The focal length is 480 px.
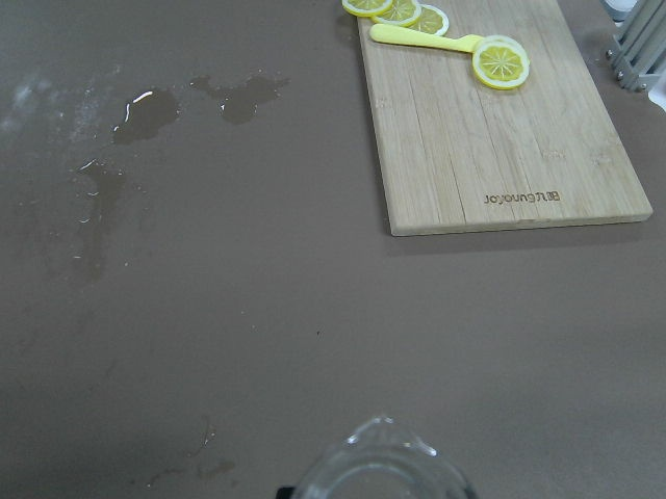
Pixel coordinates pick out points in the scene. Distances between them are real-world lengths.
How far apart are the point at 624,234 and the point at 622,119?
14.0 cm

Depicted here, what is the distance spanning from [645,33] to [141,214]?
20.69 inches

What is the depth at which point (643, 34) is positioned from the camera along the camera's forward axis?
0.486 meters

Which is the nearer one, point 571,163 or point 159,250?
point 159,250

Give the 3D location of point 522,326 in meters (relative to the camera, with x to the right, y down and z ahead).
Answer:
(0.155, 0.065, 0.396)

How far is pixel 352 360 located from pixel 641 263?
274 millimetres

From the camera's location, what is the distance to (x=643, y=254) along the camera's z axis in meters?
0.432

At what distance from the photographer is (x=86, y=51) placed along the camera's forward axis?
1.712 feet

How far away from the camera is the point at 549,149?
463 millimetres

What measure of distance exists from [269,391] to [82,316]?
0.534ft

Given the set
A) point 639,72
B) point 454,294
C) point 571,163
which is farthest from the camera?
point 639,72

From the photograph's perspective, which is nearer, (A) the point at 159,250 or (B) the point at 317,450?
(B) the point at 317,450

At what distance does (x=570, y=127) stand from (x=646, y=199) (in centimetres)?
9.8

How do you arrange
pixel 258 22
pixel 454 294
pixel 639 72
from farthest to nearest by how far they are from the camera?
pixel 258 22 > pixel 639 72 > pixel 454 294

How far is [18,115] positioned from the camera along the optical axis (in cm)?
47.7

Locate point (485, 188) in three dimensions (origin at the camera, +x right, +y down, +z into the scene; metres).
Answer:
(0.138, -0.054, 0.439)

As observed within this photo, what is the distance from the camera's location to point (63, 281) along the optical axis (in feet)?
1.308

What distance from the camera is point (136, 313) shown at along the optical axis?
1.275ft

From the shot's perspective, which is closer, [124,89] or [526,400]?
[526,400]

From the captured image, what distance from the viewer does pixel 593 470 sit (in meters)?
0.348

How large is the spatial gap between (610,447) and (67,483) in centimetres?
39.0

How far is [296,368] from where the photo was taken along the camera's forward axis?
0.374 metres

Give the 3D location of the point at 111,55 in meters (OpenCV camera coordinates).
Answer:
(-0.241, -0.209, 0.521)
